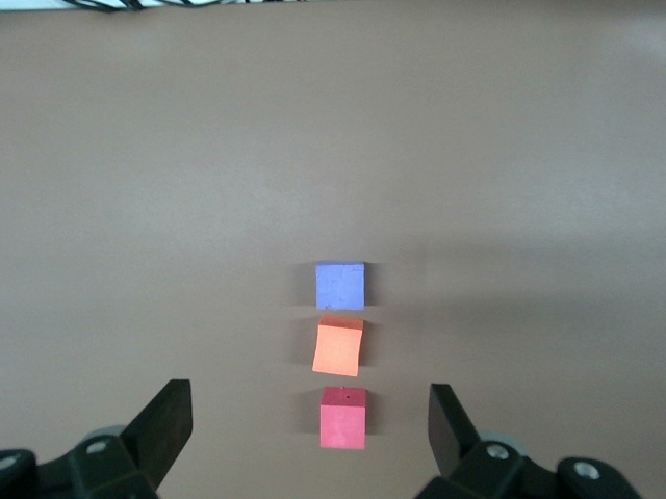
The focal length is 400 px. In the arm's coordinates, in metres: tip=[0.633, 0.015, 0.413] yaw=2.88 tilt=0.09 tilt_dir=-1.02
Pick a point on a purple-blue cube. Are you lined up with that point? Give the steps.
Purple-blue cube: at (340, 280)
Spot straight below the gripper: (347, 295)
Offset right in the picture: about -0.009 m
Offset up in the picture: about 0.020 m
Picture right, in the arm's axes = (cos(yaw), sin(yaw)) = (cos(2.88), sin(2.88)) = (-0.966, 0.259)
Picture up, in the arm's axes = (-sin(yaw), cos(yaw)) = (-0.259, -0.966)
Move = offset right * picture right + offset up * picture up = -0.009 * (-0.966, 0.259) + 0.020 * (-0.259, -0.966) = (0.004, -0.022) m
Goal = tip + move = (0.633, 0.015) + (0.004, -0.022) = (0.637, -0.007) m
Length of the move = sqrt(0.004^2 + (-0.022)^2) = 0.022 m
Lined up (within 0.02 m)? 0.022 >= 0.02, so no
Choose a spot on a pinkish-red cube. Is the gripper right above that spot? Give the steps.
Pinkish-red cube: at (343, 404)
Spot straight below the gripper: (347, 295)
Offset right in the picture: about -0.009 m
Offset up in the picture: about -0.148 m
Picture right, in the arm's axes = (cos(yaw), sin(yaw)) = (cos(2.88), sin(2.88)) = (-0.966, 0.259)
Picture up, in the arm's axes = (-sin(yaw), cos(yaw)) = (-0.259, -0.966)
Move = offset right * picture right + offset up * picture up = -0.009 * (-0.966, 0.259) + (-0.148) * (-0.259, -0.966) = (0.047, 0.141) m
Goal = tip + move = (0.633, 0.015) + (0.047, 0.141) = (0.680, 0.156) m
Length of the move = sqrt(0.047^2 + 0.141^2) = 0.149 m
Lined up (within 0.02 m)? 0.149 >= 0.02, so no
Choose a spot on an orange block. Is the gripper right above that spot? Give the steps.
Orange block: at (338, 333)
Spot straight below the gripper: (347, 295)
Offset right in the picture: about -0.013 m
Offset up in the picture: about -0.050 m
Picture right, in the arm's axes = (cos(yaw), sin(yaw)) = (cos(2.88), sin(2.88)) = (-0.966, 0.259)
Picture up, in the arm's axes = (-sin(yaw), cos(yaw)) = (-0.259, -0.966)
Move = offset right * picture right + offset up * picture up = -0.013 * (-0.966, 0.259) + (-0.050) * (-0.259, -0.966) = (0.026, 0.045) m
Goal = tip + move = (0.633, 0.015) + (0.026, 0.045) = (0.659, 0.060) m
Length of the move = sqrt(0.026^2 + 0.045^2) = 0.052 m
Lined up (within 0.02 m)? 0.052 >= 0.02, so no
